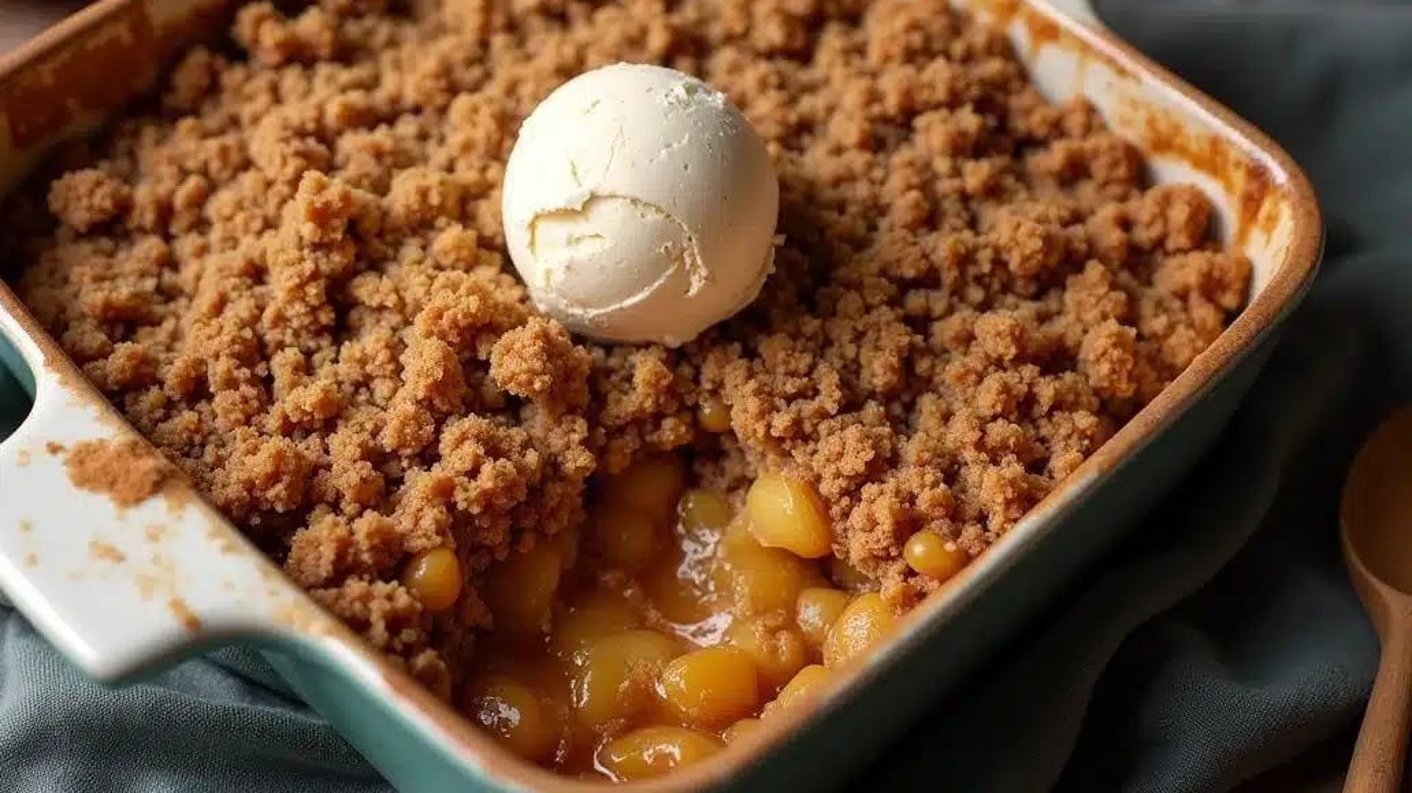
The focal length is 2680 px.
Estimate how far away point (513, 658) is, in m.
0.561
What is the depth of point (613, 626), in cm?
56.5
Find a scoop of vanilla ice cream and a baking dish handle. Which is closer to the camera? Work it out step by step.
Scoop of vanilla ice cream: at (638, 207), depth ≈ 56.9 cm
Baking dish handle: at (110, 548), depth ≈ 51.2 cm
Depths: 51.2 < 56.9
Closer to the camera: baking dish handle
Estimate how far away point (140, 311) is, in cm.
57.7
